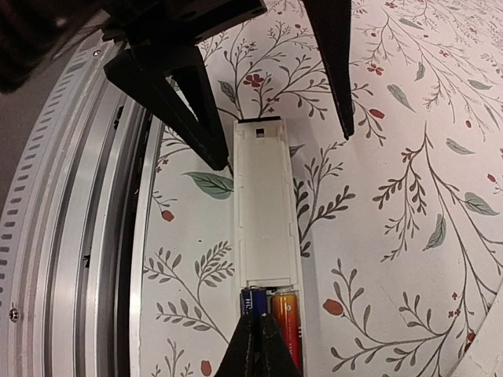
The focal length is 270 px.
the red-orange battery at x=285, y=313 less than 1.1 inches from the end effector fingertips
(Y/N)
Y.
